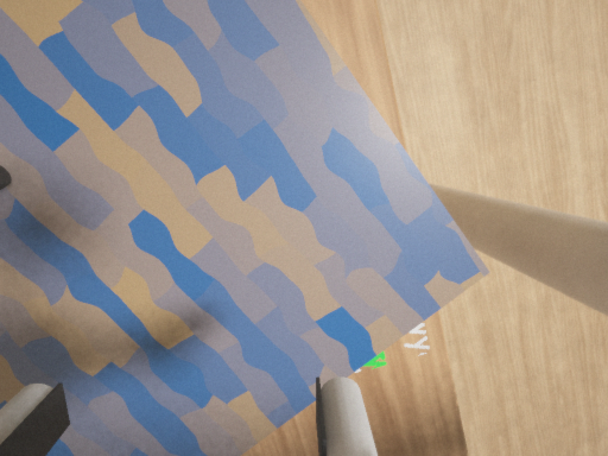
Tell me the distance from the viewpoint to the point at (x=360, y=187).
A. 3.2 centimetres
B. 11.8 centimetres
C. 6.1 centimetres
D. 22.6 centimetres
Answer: D.
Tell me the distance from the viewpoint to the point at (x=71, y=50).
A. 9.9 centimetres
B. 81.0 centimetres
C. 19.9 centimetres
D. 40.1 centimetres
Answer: C.
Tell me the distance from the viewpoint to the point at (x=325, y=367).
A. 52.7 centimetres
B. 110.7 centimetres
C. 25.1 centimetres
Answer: C.
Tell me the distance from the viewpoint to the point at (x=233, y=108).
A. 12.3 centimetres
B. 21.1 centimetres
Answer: B.
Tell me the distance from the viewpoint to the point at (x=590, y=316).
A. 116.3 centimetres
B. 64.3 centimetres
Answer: A.
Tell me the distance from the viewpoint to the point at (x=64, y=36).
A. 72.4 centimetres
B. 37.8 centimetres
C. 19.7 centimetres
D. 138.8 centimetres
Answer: C.
